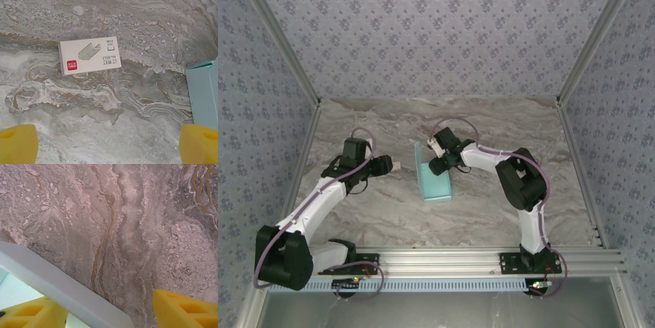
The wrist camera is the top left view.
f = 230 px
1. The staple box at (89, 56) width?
Approx. 2.9 cm.
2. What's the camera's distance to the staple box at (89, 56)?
Approx. 20.9 cm.
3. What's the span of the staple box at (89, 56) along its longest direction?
Approx. 5.5 cm.
